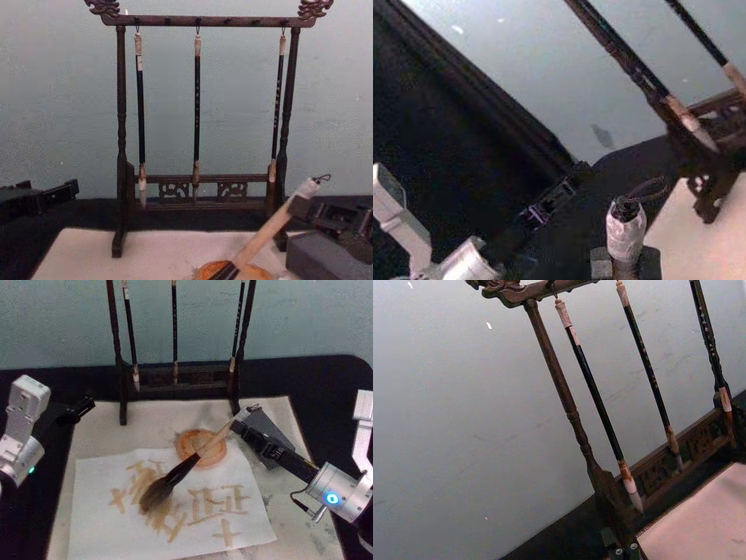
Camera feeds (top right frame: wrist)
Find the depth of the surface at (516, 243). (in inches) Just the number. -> 18.6
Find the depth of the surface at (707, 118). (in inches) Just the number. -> 16.3
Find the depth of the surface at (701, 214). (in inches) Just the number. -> 17.3
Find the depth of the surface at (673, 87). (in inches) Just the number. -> 26.2
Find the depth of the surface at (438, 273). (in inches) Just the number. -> 18.3
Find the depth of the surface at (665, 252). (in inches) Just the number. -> 18.3
